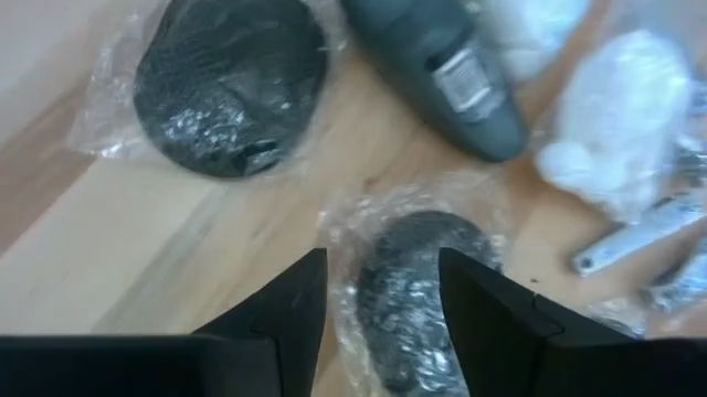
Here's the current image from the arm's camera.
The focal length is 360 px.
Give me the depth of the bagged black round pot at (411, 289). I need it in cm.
Looks like 15.8 centimetres.
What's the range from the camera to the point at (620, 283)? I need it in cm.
Approximately 19.4 centimetres.
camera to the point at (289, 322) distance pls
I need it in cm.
It's 6.2 centimetres away.
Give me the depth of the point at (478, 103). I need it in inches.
Around 6.2 inches.
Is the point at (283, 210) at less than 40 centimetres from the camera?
yep
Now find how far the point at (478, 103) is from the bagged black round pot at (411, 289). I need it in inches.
Looks like 3.5 inches.
